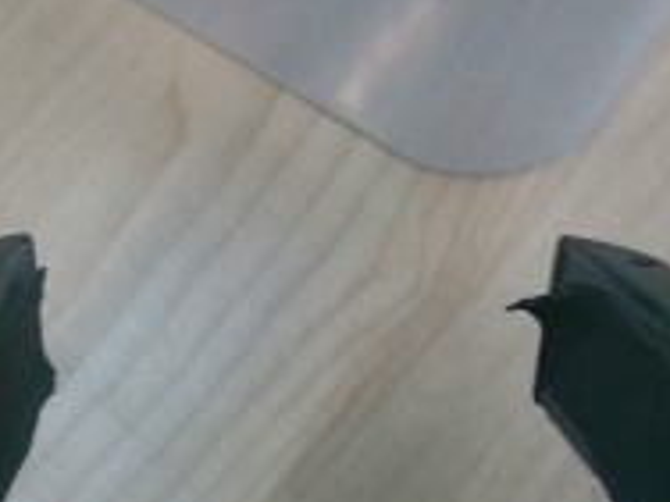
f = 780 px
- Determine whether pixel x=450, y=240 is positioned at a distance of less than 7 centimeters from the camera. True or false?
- False
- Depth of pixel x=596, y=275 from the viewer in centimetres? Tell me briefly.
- Depth: 9.7 centimeters.
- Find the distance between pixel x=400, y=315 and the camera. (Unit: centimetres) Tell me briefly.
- Looks like 15.4 centimeters.
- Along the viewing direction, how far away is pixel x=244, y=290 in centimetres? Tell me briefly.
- Pixel x=244, y=290 sits about 15.9 centimeters away.
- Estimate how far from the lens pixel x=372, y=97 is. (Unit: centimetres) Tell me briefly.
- Roughly 17.3 centimeters.
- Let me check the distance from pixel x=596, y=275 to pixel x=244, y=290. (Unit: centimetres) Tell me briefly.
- I get 8.0 centimeters.
